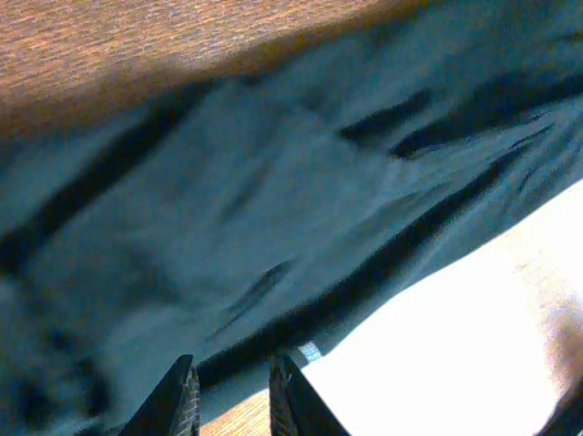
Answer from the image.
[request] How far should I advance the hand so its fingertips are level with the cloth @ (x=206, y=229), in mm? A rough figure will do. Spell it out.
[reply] eighty-two millimetres
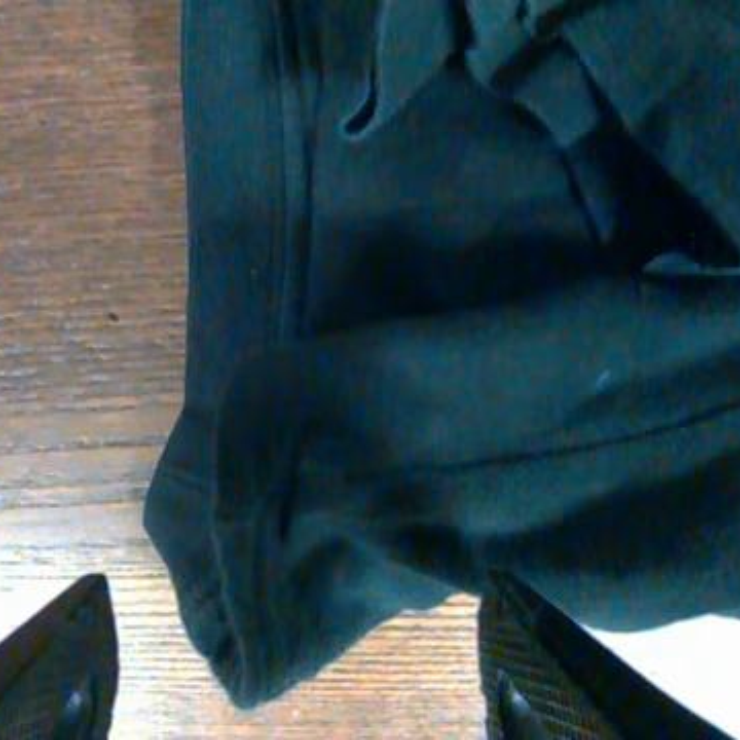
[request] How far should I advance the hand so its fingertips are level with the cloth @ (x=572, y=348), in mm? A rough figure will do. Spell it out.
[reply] forty-one millimetres
